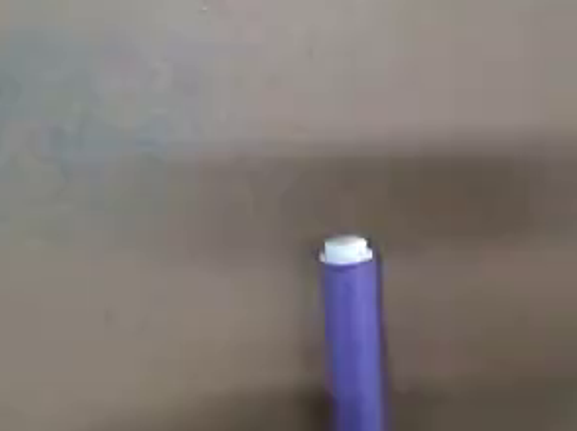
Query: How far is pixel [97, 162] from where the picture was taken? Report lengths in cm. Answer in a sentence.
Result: The camera sees pixel [97, 162] at a depth of 22.6cm.
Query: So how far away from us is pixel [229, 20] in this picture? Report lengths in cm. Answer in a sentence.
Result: The camera's distance to pixel [229, 20] comes out to 21.7cm.
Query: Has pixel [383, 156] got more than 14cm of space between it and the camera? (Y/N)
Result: Y
